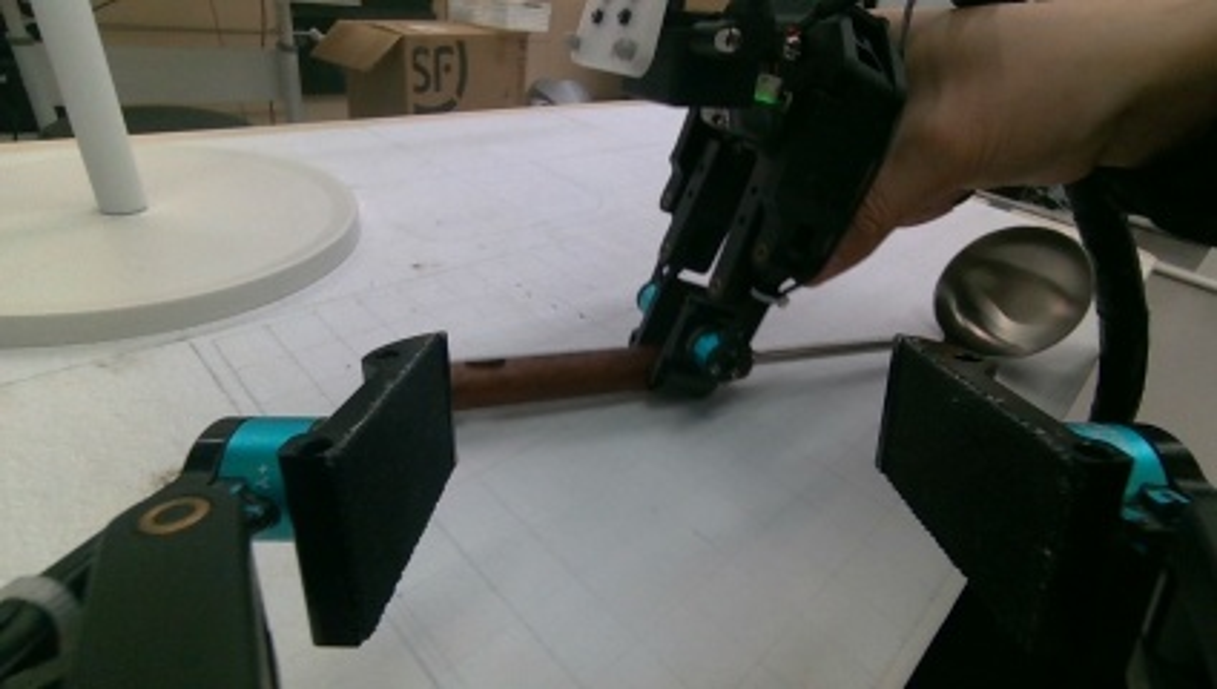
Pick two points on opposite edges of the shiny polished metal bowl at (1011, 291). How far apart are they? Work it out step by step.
Actual span ≈ 6.4 cm
Edges: (1013, 228), (1013, 357)
Span in pixels = 357 - 228 = 129 px
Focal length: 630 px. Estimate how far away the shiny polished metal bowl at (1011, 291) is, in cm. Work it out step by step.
Depth = focal length * actual span / span in pixels = 630 * 6.4 / 129 = 31.3 cm
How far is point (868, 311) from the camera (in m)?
0.34
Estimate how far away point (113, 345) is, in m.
0.23
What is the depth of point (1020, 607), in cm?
7.3
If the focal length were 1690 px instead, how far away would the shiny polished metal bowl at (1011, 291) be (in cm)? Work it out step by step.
Depth = focal length * actual span / span in pixels = 1690 * 6.4 / 129 = 83.8 cm
